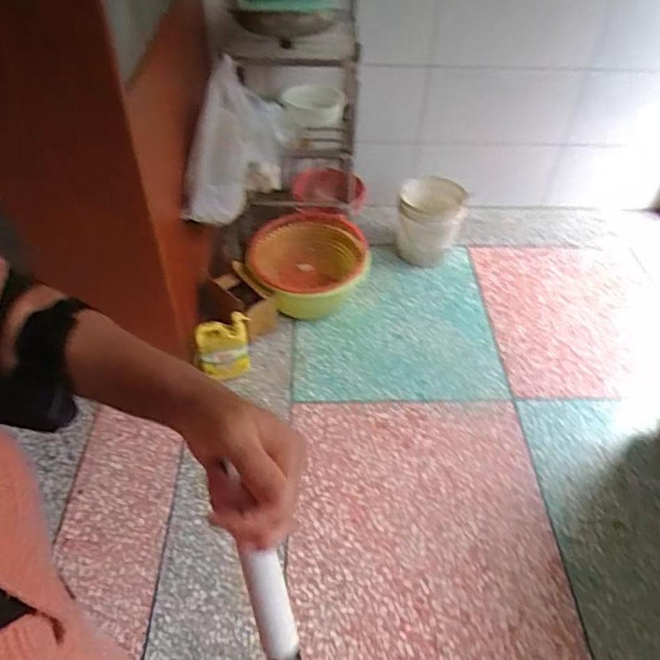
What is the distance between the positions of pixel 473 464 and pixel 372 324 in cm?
60.1

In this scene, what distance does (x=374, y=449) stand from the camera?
162.7cm

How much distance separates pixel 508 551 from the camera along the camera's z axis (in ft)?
4.685

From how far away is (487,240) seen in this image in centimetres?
229.2

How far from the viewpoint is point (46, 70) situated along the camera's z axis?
1016 mm

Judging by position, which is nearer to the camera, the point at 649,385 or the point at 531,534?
the point at 531,534

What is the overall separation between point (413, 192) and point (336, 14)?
31.36 inches

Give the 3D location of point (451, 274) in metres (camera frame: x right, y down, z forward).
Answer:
(0.469, -0.214, 2.151)

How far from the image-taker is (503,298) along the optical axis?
6.777 ft

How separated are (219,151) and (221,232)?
453 mm

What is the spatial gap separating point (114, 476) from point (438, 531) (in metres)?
0.889

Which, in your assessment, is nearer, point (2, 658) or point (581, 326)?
point (2, 658)

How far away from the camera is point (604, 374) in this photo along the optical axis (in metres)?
1.862

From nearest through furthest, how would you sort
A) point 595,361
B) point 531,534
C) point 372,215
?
point 531,534, point 595,361, point 372,215

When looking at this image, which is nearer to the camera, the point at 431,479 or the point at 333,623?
the point at 333,623

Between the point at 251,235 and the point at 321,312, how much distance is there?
1.325 feet

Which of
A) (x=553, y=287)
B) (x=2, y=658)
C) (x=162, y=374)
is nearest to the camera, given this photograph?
(x=2, y=658)

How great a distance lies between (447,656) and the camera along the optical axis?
4.140ft

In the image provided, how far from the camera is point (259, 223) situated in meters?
2.029

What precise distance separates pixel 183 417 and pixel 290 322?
1.559 m

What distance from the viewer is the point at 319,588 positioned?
1356 mm

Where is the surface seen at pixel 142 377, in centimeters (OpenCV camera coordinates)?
(-14.3, 3.6, 42.4)

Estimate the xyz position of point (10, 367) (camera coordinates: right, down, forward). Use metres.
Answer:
(-0.241, 0.028, 0.421)
